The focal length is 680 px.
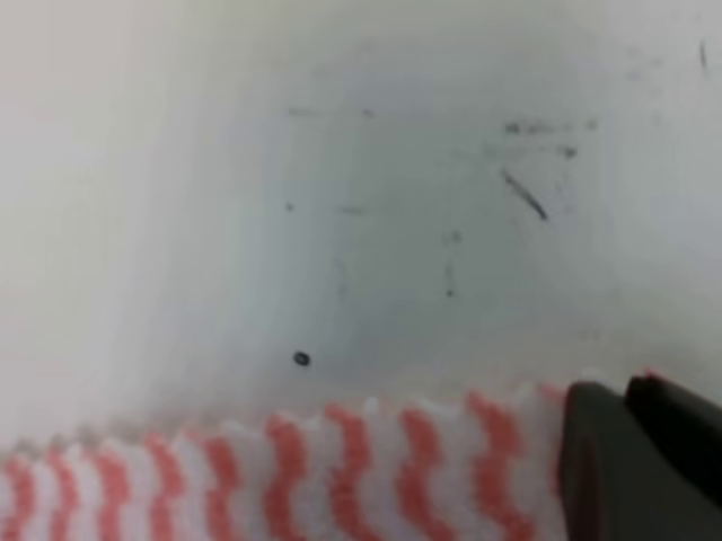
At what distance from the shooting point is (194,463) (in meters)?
0.15

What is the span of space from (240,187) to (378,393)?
0.06m

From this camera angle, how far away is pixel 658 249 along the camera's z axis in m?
0.12

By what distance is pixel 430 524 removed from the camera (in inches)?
5.35

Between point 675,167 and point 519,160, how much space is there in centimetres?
2.7

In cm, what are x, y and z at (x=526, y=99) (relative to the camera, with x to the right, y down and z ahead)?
(3.4, -3.7, 13.2)

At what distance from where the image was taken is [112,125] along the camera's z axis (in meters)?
0.17

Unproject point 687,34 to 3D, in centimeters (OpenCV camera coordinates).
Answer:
(6.1, -4.6, 12.4)

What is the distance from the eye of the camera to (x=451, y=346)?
13.6cm

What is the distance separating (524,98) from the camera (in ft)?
0.43

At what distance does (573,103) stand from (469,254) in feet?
0.11

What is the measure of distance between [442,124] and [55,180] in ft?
0.32

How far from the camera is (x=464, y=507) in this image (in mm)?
133

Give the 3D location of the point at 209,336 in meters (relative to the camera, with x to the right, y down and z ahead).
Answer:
(-0.032, 0.011, 0.159)

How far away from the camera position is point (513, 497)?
0.13 meters

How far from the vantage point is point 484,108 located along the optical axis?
135 millimetres

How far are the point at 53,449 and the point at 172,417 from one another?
0.03 m

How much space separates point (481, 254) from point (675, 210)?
0.112 feet
